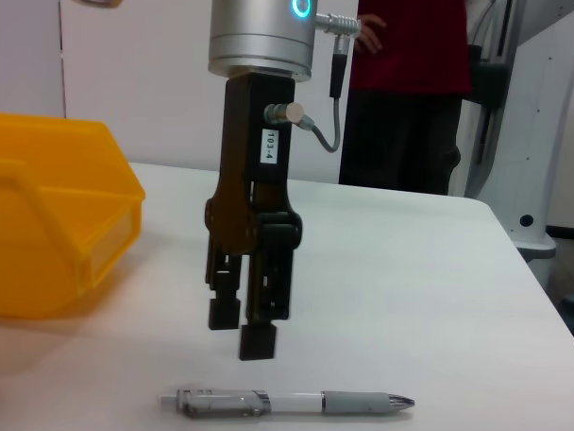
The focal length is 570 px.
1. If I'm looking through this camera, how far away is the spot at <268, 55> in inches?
10.7
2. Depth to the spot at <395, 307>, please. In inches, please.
18.7
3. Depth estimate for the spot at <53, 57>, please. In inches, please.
31.3
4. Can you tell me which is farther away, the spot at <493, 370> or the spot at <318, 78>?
spot at <318, 78>
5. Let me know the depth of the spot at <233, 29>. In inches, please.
10.7
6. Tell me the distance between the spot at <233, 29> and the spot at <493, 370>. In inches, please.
11.2
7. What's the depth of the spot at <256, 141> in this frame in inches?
10.9
